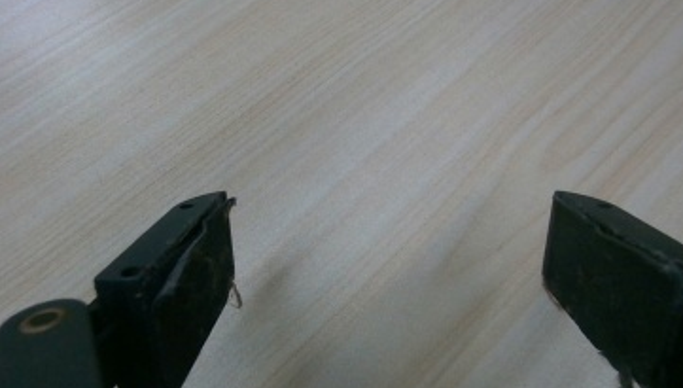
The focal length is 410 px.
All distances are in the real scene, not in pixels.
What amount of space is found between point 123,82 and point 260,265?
0.086 meters

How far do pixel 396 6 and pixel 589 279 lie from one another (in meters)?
0.125

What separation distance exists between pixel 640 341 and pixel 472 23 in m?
0.127

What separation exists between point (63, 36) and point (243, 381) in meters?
0.144

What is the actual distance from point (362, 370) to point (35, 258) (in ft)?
0.338

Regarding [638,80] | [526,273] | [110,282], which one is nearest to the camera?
[110,282]

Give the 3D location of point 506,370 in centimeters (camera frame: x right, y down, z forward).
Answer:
(4.5, 4.8, 11.1)

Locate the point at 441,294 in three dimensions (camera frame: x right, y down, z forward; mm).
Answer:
(29, 29, 119)

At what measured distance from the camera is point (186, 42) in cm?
15.6

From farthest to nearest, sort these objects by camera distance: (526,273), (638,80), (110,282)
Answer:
(638,80) > (526,273) > (110,282)

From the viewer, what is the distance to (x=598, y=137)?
13.6 cm

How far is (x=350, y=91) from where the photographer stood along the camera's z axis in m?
0.145

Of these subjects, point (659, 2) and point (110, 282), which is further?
point (659, 2)

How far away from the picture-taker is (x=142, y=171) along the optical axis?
13.6 cm

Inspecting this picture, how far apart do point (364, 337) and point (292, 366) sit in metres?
0.021

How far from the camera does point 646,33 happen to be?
152mm

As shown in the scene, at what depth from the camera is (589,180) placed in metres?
0.131

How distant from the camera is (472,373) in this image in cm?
11.1

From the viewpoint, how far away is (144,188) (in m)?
0.134

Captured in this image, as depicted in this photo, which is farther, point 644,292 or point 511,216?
point 511,216

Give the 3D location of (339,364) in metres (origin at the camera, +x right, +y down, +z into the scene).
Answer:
(0.000, 0.046, 0.113)

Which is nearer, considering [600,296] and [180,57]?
[600,296]

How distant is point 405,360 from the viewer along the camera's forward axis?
0.371ft
